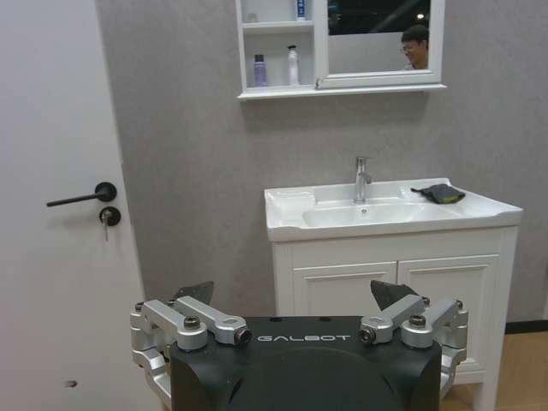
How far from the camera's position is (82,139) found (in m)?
0.81

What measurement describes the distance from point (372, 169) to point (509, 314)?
1041 millimetres

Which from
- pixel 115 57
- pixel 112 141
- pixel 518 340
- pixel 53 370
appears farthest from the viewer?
pixel 518 340

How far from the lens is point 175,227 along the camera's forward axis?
4.800 ft

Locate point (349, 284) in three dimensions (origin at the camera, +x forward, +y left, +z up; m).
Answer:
(1.073, -0.235, -0.238)

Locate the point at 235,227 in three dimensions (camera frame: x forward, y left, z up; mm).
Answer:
(1480, 175, -77)

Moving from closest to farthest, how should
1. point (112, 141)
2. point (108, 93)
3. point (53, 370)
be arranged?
point (108, 93)
point (112, 141)
point (53, 370)

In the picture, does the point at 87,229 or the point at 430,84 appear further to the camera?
the point at 430,84

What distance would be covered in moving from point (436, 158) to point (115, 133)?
1274mm

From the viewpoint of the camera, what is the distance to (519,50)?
137.9 centimetres

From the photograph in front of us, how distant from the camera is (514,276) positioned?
162.1cm

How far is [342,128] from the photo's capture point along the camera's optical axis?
4.621 ft

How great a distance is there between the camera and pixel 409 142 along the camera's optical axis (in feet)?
4.73

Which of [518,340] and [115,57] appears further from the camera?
[518,340]

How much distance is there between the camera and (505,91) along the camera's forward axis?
1416 mm

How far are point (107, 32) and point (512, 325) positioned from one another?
7.171 feet

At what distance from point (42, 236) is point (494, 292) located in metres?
1.36

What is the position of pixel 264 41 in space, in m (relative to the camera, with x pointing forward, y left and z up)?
(1.305, 0.046, 0.653)

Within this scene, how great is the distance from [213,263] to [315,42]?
0.99m

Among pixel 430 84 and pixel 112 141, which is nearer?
pixel 112 141

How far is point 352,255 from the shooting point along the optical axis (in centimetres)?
104.5

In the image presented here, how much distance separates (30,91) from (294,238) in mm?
755

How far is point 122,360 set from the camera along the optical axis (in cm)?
95.4
